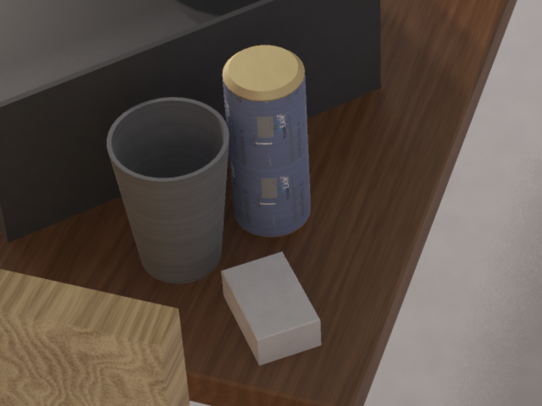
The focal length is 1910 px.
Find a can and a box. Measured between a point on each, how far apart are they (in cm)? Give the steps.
Can: at (268, 139), depth ≈ 123.7 cm
Box: at (271, 308), depth ≈ 122.7 cm
Gap across the image ≈ 10.8 cm
Depth gap = 123.7 − 122.7 = 1.0 cm
Distance = √(gap across the image² + depth gap²) = √(10.8² + 1.0²) = 10.8 cm
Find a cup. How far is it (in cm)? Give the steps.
Pixel: (178, 205)
Opposite edges: (168, 97), (168, 282)
Span in the image = 282 − 97 = 185 px
Physical span ≈ 12.5 cm
Depth = focal length × physical span / span in the image = 1910 × 12.5 / 185 = 129.1 cm
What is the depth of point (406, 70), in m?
1.42
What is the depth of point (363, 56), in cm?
137.9
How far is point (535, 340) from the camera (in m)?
2.32
